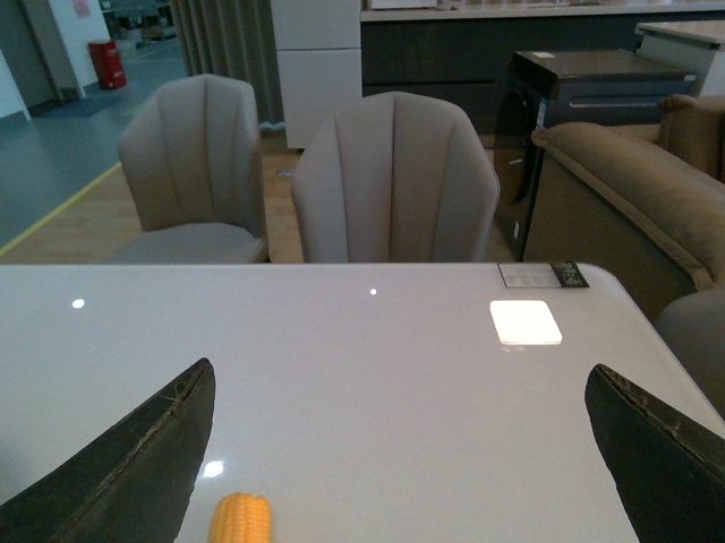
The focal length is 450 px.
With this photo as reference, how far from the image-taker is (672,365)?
596 mm

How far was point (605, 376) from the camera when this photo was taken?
3.72 inches

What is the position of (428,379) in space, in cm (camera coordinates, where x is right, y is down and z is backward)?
(8.5, 13.2, -58.1)

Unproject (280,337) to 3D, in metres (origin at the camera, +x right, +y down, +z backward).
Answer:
(-0.120, 0.089, -0.658)

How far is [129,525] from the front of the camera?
7.0 cm

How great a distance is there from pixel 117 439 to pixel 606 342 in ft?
2.254

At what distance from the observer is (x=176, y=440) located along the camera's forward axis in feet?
0.266

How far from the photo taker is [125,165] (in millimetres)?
1336

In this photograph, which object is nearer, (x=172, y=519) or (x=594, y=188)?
(x=172, y=519)

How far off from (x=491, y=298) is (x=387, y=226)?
0.407 metres

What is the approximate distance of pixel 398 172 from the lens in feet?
3.381

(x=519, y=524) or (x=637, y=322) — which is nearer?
(x=519, y=524)

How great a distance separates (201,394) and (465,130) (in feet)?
3.252

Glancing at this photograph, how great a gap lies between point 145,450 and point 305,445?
17.73 inches

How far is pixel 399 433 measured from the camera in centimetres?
50.8

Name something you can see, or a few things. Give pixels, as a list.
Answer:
- sofa (634, 192)

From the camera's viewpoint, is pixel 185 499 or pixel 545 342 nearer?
pixel 185 499

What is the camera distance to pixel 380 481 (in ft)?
1.496
